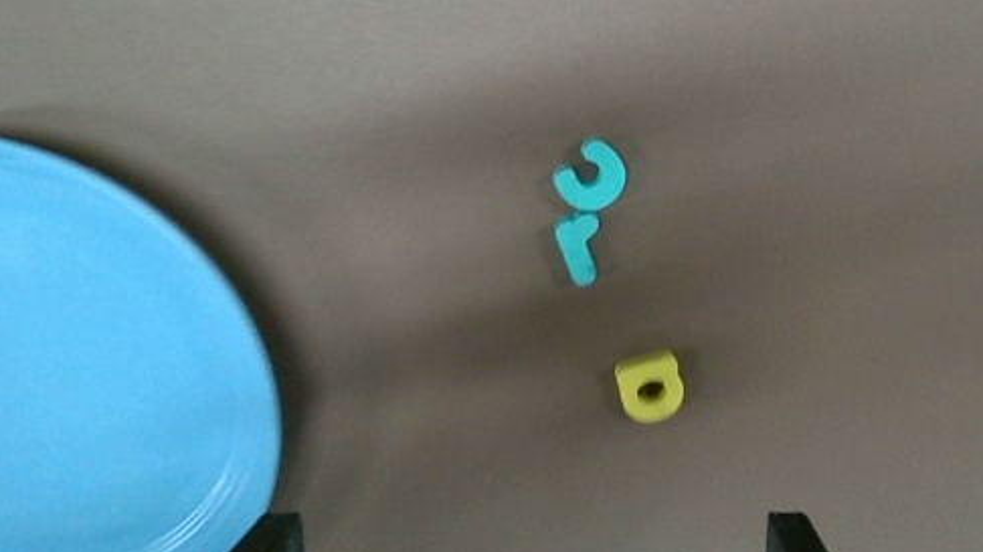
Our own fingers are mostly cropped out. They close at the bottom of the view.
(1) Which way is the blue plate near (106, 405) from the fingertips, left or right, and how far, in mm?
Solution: left by 163
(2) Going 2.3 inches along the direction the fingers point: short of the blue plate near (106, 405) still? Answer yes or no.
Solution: Yes
